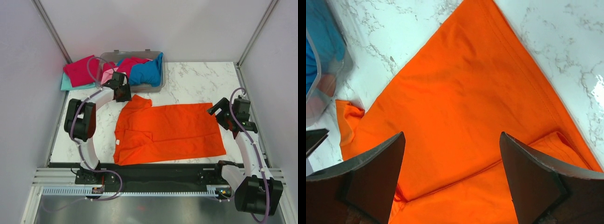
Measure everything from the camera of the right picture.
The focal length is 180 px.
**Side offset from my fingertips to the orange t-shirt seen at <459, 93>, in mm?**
right 11

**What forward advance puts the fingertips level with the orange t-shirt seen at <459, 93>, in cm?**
11.9

